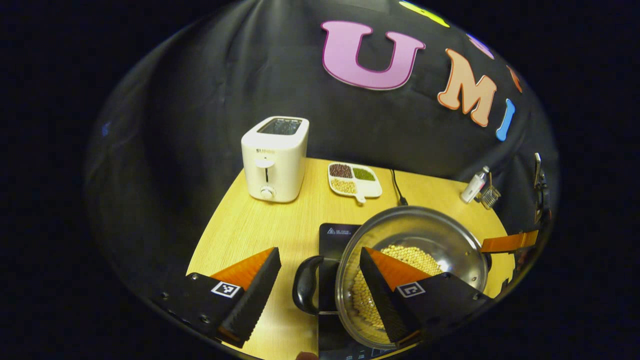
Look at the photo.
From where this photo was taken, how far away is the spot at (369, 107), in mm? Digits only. 413
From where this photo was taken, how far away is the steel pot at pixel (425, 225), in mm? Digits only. 208
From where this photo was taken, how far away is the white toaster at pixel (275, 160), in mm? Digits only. 271
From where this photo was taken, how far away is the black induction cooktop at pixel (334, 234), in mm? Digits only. 248
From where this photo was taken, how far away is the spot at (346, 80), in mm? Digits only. 366
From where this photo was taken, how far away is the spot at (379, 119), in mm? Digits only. 436
